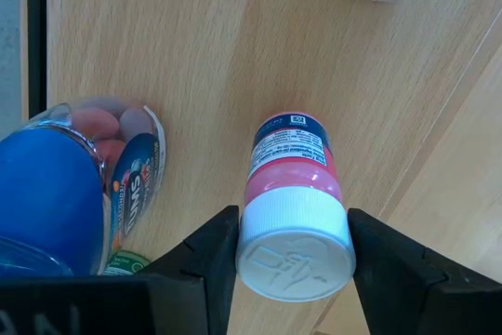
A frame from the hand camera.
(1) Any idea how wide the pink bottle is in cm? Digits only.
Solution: 3.2
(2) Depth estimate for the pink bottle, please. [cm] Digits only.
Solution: 8.5
